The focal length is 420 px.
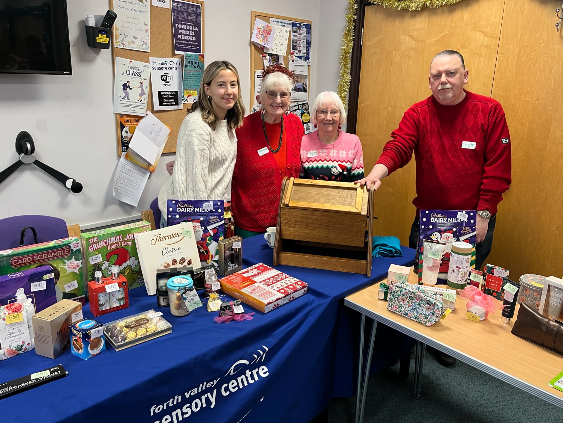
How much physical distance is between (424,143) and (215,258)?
1386 mm

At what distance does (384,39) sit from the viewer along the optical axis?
3398 mm

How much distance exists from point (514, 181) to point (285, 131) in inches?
63.8

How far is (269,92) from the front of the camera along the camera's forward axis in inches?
90.3

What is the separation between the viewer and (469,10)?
291 cm

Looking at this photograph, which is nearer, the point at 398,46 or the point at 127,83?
the point at 127,83

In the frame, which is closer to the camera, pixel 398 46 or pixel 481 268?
pixel 481 268

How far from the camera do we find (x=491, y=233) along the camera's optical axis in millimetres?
2478

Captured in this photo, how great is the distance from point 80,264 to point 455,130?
1.97 metres

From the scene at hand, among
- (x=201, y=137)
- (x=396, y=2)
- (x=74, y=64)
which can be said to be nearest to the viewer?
(x=201, y=137)

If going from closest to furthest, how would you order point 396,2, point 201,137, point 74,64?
point 201,137
point 74,64
point 396,2

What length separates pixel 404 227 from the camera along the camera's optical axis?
11.4 feet

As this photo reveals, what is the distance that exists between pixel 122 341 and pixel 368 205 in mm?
1119

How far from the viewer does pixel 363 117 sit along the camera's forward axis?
3649 millimetres

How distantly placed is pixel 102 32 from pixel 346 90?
6.56 feet

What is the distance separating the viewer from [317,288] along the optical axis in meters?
1.77

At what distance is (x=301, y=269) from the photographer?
1955 mm

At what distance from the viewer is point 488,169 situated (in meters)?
2.27

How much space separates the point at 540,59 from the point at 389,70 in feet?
3.55

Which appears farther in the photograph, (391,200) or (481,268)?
(391,200)

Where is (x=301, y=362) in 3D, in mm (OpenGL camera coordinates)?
(78, -581, -1646)

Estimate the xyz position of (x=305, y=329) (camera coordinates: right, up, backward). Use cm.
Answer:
(9, -45, -162)

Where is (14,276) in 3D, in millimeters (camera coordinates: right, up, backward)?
(-812, -198, -1299)
